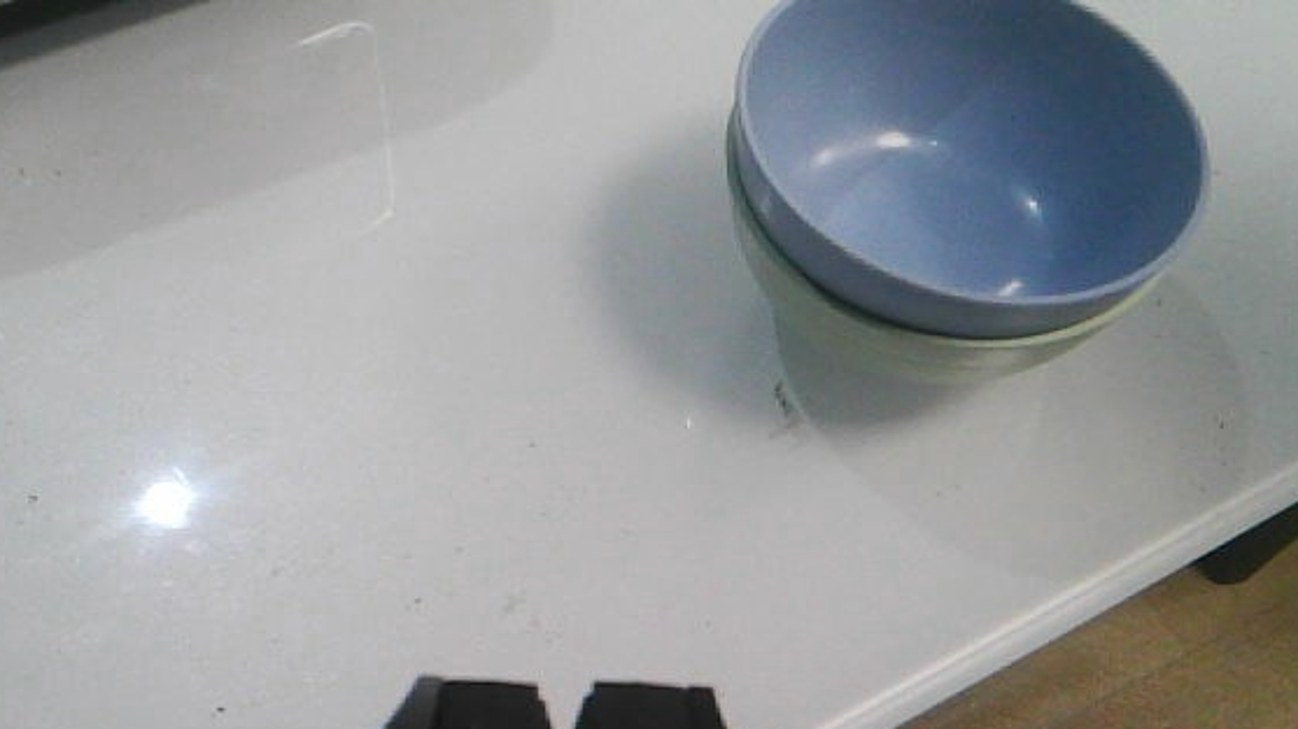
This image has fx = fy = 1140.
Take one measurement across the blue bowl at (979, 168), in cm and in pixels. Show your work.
Real size: about 13.0 cm
Edge pixels: (737, 168), (1205, 168)
Size in the image = 1205 - 737 = 468 px
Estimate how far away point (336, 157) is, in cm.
41.0
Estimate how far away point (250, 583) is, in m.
0.337
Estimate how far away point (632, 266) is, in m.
0.387
